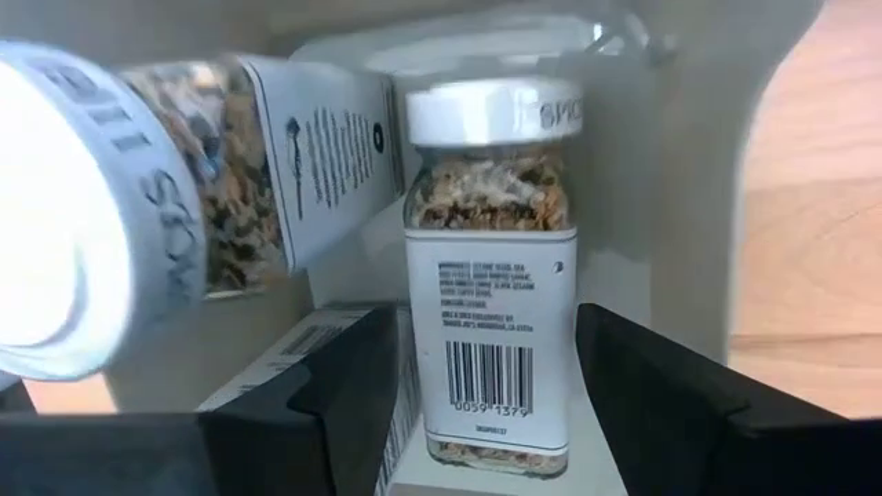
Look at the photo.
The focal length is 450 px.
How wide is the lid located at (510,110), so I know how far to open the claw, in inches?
My estimate is 0.5 inches.
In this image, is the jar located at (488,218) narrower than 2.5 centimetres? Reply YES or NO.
NO
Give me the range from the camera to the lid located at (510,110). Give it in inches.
Around 3.7 inches.
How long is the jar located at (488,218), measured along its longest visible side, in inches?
I'd guess 3.7 inches.
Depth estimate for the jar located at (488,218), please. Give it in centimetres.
Approximately 9.9 centimetres.
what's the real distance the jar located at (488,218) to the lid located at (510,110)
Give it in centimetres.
Looks like 2.3 centimetres.
